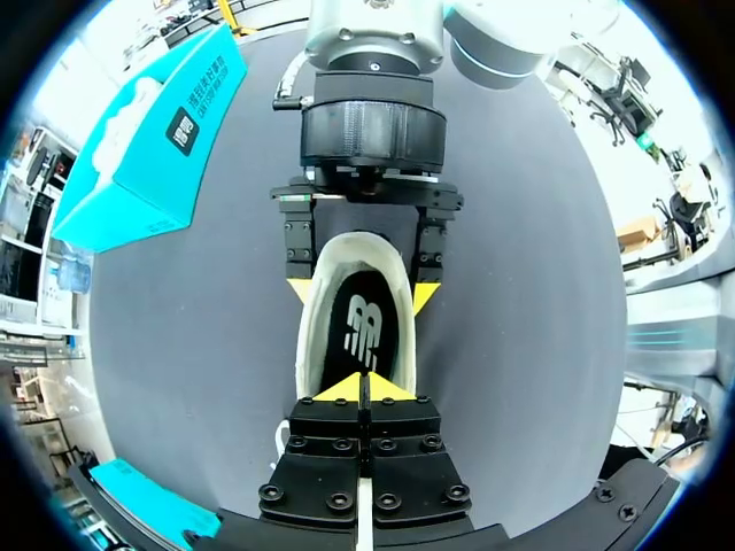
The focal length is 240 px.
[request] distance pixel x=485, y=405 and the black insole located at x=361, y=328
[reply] ~16.5 cm
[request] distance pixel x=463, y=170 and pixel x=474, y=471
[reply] ~36.0 cm
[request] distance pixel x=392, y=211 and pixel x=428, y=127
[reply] ~16.5 cm
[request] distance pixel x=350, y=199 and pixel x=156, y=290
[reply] ~28.7 cm
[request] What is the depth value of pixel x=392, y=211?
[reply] ~24.5 cm
